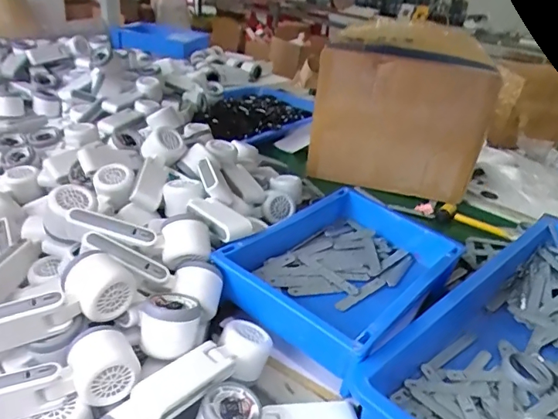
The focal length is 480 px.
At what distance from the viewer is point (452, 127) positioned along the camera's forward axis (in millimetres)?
939

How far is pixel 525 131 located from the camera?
7.470 feet

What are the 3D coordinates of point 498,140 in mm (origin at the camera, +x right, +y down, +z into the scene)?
(1081, -341, 2346)

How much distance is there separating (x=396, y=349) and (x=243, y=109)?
34.07 inches

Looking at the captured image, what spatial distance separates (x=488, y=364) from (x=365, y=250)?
224mm

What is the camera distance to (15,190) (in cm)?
82.2

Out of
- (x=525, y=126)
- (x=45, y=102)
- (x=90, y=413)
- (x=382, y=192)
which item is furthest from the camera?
(x=525, y=126)

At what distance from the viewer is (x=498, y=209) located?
40.81 inches

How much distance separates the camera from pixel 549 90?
223.7 centimetres

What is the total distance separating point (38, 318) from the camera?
1.502ft

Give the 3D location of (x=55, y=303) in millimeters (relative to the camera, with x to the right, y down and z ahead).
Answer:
(-218, 92, 464)

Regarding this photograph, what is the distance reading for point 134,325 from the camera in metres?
0.526

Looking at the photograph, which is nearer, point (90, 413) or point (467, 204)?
point (90, 413)

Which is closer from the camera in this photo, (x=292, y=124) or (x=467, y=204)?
(x=467, y=204)

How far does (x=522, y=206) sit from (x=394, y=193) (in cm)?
31.6

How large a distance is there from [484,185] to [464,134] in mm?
245

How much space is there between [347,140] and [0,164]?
0.682 metres

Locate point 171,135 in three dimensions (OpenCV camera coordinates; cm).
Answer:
(-17.7, -12.2, 78.8)

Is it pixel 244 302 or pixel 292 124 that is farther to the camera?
pixel 292 124

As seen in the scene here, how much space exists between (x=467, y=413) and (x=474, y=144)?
1.896 ft

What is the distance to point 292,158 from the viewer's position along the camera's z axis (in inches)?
49.30

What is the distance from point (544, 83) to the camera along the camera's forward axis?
7.276ft

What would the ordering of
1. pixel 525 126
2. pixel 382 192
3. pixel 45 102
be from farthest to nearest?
pixel 525 126
pixel 45 102
pixel 382 192
